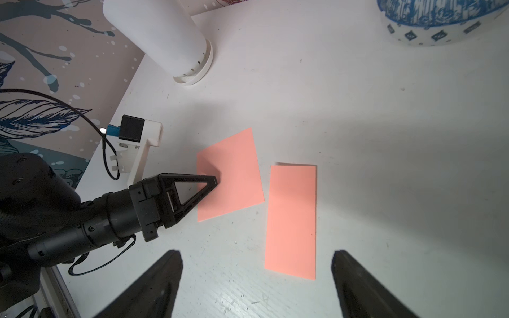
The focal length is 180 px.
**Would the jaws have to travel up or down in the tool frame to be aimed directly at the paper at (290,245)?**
The gripper should go down.

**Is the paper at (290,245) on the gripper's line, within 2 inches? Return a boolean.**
false

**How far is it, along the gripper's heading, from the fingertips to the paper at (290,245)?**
That'd be 3.3 inches.

